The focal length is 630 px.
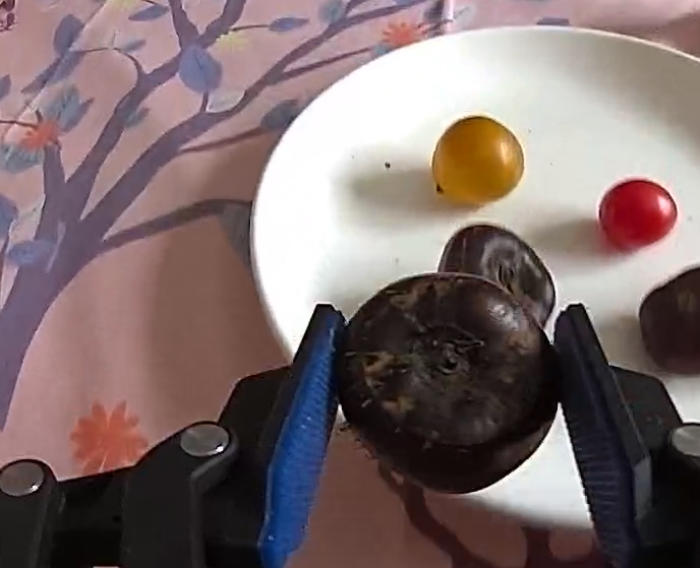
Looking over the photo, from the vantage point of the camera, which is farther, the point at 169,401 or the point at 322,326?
the point at 169,401

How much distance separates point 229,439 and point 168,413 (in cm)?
14.2

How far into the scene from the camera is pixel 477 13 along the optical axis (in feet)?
1.186

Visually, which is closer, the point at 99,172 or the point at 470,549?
the point at 470,549

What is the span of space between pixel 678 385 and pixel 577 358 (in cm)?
12.3

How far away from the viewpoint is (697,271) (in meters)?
0.188

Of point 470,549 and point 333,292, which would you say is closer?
point 470,549

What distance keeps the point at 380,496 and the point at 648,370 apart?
101 mm

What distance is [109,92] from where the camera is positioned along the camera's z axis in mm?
343

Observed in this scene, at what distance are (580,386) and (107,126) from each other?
30.1cm

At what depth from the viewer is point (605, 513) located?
78mm

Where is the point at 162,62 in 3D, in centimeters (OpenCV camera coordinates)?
(-11.9, -13.0, 35.7)

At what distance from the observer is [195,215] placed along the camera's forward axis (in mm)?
275

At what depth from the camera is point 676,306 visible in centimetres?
18.8

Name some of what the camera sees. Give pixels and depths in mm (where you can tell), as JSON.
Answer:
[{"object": "yellow-orange tomato", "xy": [477, 159], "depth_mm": 237}, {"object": "pink tablecloth", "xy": [131, 131], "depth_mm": 317}, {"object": "dark brown water chestnut", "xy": [447, 382]}, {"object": "small cherry tomato", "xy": [637, 214], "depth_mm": 220}]

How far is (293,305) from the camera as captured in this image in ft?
0.672

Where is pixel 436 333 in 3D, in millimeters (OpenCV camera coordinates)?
(15, 9, 111)

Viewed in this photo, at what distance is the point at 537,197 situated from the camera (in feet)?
0.854
